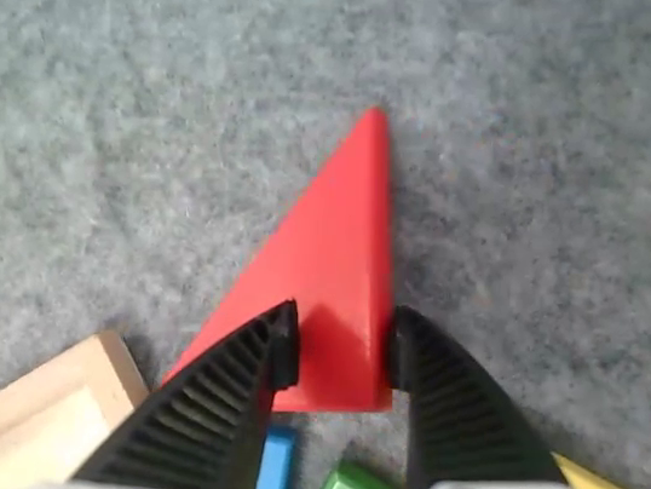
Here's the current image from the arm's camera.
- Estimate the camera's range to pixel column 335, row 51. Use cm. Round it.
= 13
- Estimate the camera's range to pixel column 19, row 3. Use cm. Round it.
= 15
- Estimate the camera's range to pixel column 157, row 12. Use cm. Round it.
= 14
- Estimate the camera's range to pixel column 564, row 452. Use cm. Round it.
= 13
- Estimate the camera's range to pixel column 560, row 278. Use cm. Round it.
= 12
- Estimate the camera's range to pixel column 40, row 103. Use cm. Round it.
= 15
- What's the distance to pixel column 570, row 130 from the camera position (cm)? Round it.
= 12
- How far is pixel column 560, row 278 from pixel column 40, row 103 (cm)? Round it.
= 14
